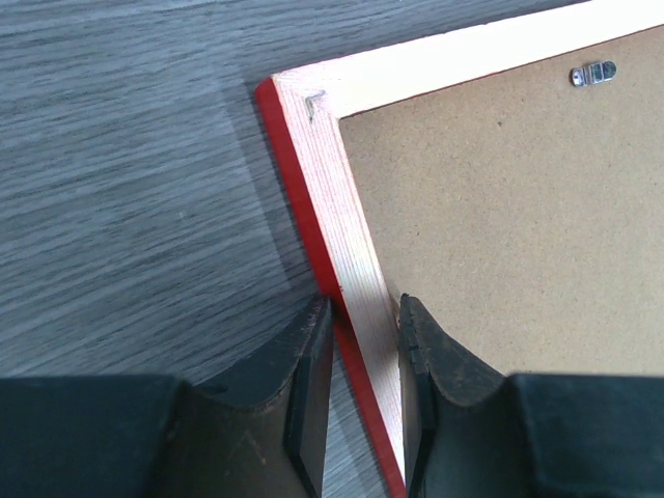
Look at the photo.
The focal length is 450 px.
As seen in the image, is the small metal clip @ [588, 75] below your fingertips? no
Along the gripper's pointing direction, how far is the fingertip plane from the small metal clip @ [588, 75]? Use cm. 9.2 cm
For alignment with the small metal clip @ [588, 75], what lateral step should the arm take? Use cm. right by 9.3 cm
